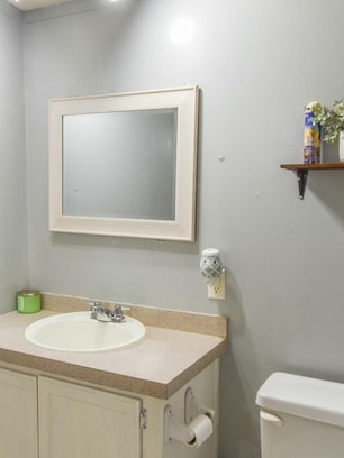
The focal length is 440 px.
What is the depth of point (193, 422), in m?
1.447
